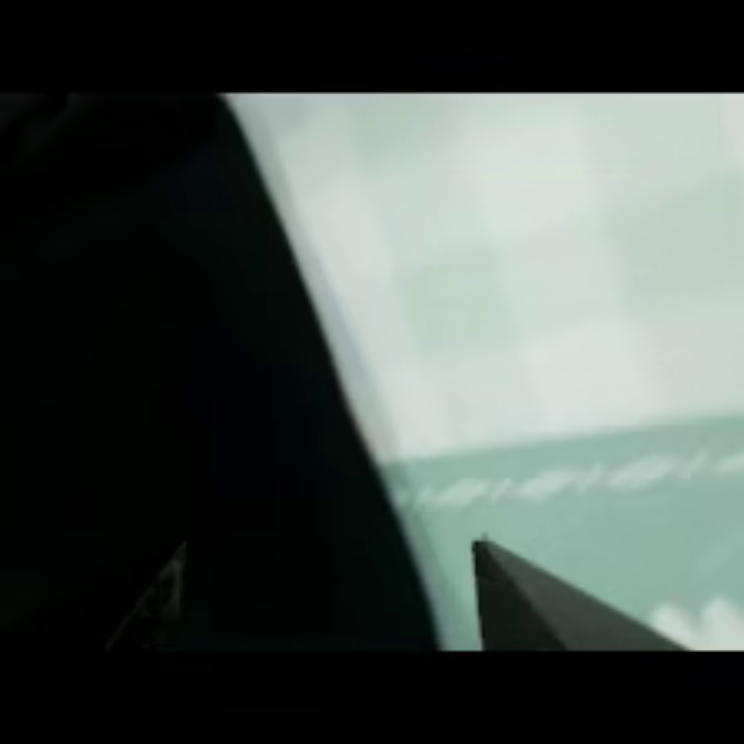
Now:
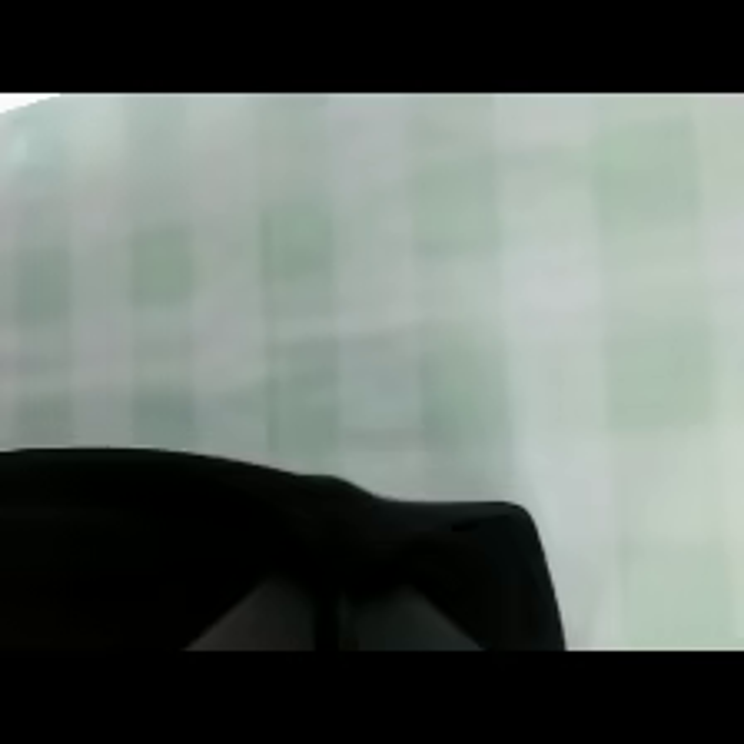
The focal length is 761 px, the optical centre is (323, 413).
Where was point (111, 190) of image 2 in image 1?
out of view
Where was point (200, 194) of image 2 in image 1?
out of view
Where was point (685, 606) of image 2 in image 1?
[484, 301]
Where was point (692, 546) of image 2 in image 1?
[479, 238]
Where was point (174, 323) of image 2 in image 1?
out of view
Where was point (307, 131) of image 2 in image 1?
out of view
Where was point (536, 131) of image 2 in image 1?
out of view
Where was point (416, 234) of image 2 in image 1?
out of view
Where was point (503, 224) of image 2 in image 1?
out of view
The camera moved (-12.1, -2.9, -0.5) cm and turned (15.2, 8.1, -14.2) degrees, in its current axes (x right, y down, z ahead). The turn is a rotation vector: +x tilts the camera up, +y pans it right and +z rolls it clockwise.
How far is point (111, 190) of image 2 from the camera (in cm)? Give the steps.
In image 1: out of view, so can't triangulate
Estimated depth ≈ 39.6 cm
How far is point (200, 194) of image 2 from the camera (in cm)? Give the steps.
In image 1: out of view, so can't triangulate
Estimated depth ≈ 38.2 cm
